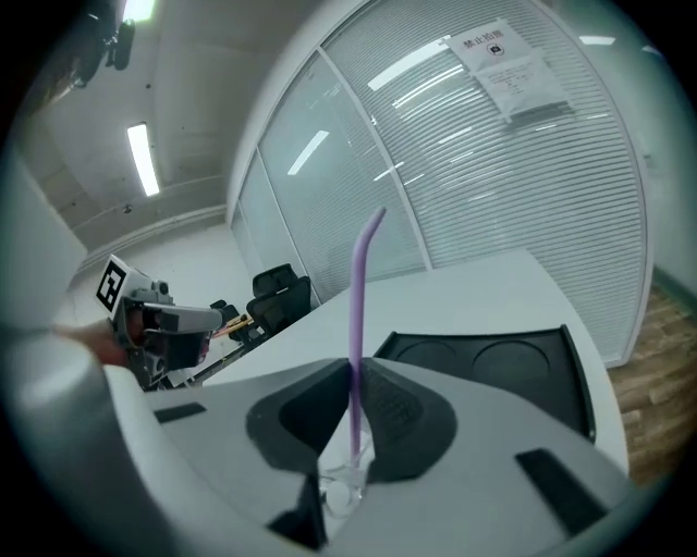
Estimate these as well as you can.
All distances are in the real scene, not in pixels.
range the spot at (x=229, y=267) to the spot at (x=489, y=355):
3.80 metres
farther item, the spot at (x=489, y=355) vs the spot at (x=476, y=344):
the spot at (x=476, y=344)
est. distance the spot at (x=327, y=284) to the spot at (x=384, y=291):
0.73 metres
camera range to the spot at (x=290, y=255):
1.60 metres
